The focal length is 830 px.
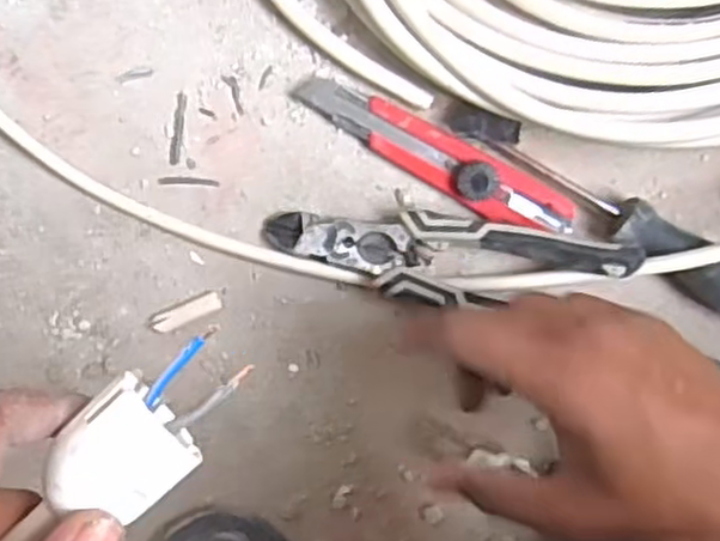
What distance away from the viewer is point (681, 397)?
1.078ft

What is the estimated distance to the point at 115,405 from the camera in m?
0.24

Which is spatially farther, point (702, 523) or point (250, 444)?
point (250, 444)

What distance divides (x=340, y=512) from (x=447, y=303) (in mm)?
147

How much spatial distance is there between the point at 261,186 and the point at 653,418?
0.797 ft

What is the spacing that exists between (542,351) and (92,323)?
27.2 centimetres

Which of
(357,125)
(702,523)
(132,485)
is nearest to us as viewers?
(132,485)

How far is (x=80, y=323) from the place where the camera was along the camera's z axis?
0.48m

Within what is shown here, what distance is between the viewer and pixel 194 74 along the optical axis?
1.514ft

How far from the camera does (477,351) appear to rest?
339 millimetres

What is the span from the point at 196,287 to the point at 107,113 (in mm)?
114

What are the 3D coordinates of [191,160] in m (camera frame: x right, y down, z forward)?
(-0.097, -0.063, 0.469)

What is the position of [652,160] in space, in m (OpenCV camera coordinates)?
(0.155, -0.059, 0.472)

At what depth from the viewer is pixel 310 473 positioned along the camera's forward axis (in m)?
0.50

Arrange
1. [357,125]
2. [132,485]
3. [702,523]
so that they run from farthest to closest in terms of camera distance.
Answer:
[357,125] → [702,523] → [132,485]

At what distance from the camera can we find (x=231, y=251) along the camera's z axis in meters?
0.48

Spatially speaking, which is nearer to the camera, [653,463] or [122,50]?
[653,463]

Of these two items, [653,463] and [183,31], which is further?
[183,31]

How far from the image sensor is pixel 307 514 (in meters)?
0.50

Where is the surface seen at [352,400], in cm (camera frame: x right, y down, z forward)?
(-0.6, 7.5, 49.6)

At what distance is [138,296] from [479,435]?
0.21 meters

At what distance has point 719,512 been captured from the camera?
1.034 ft

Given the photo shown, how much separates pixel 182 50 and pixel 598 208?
24.5 centimetres
